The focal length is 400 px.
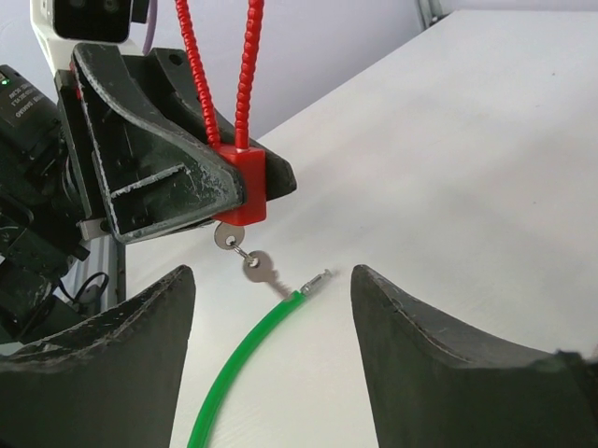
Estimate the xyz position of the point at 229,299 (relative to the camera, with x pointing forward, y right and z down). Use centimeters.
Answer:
(42.8, -7.5, 8.1)

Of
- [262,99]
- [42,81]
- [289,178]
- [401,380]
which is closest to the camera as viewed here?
[401,380]

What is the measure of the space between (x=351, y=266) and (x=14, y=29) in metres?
0.596

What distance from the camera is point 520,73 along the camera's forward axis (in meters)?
0.501

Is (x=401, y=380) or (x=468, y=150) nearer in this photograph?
(x=401, y=380)

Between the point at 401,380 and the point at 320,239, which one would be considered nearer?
the point at 401,380

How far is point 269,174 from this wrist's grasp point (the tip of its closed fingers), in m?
0.044

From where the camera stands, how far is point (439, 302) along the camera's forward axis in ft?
1.047

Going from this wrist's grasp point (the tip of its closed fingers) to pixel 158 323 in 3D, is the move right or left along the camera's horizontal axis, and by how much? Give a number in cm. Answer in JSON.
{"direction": "left", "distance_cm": 2.6}

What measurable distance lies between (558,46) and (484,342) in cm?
56.6

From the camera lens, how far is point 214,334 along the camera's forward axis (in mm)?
399

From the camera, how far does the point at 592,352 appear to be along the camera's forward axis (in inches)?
9.90

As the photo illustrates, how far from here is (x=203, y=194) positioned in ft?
0.532

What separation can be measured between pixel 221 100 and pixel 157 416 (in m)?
0.689

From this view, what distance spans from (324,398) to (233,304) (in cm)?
15.5

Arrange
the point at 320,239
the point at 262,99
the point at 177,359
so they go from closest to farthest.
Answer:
the point at 177,359, the point at 320,239, the point at 262,99

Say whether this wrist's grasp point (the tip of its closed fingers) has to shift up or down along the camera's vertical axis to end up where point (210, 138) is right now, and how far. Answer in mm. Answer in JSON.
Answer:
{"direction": "up", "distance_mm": 56}

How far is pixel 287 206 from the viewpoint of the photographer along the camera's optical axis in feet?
1.672

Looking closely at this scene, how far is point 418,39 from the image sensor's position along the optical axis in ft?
2.348

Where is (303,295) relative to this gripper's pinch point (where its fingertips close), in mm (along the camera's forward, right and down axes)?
(230, 14, 49)

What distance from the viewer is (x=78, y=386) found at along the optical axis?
6.2 cm

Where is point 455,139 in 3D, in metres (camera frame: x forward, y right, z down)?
(0.462, 0.174, -0.095)

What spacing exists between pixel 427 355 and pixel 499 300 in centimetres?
25.8

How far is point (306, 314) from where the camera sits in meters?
0.368

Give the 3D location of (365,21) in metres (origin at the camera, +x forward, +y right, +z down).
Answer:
(0.766, 0.125, -0.382)

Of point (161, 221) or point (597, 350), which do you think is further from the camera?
point (597, 350)

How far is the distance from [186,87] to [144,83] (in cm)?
2.4
